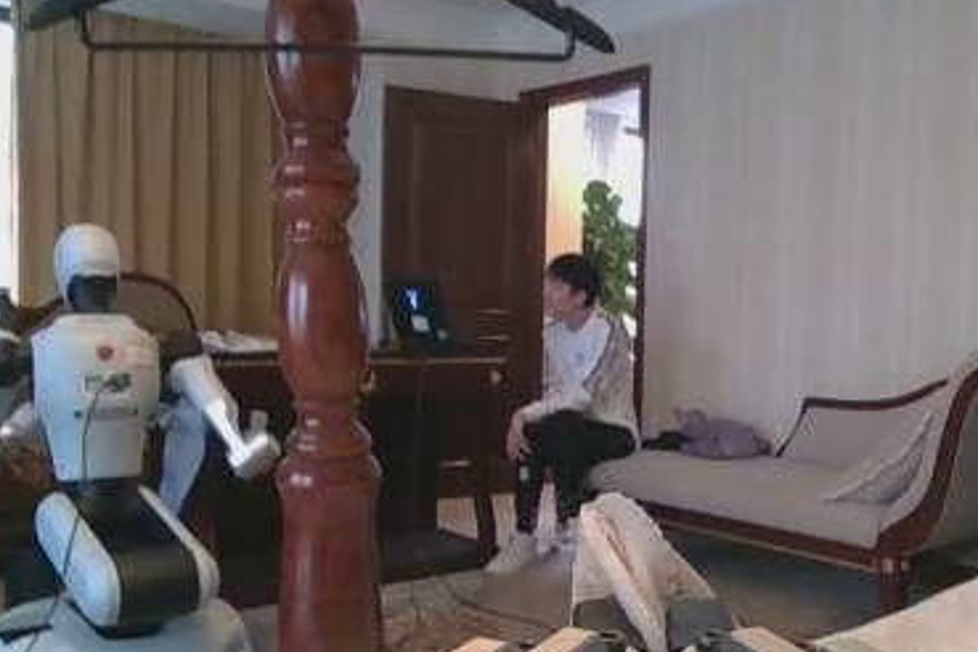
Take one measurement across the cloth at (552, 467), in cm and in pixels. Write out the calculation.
Real span ≈ 45.1 cm
Opposite edges: (517, 506), (595, 420)
Span in pixels = √((595 − 517)² + (506 − 420)²) = 116 px
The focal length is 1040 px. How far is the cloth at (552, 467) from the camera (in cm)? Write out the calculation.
Depth = focal length × real span / span in pixels = 1040 × 45.1 / 116 = 404.3 cm
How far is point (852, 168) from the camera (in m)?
4.03
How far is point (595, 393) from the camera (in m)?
4.00
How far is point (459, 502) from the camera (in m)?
4.43
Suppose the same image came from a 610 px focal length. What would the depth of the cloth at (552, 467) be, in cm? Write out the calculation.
Depth = focal length × real span / span in pixels = 610 × 45.1 / 116 = 237.2 cm
